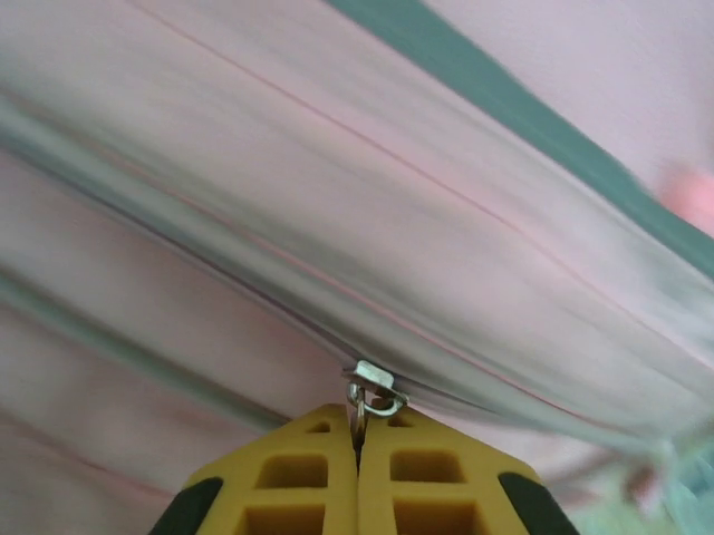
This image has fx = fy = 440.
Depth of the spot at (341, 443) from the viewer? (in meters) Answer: roughly 0.074 m
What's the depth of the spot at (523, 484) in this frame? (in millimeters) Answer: roughly 61 mm
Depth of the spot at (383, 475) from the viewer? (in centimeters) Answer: roughly 6.4 cm
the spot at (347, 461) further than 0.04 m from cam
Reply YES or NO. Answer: YES
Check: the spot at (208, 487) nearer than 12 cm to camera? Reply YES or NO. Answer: YES
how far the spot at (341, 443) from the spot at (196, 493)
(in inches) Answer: roughly 0.9 in
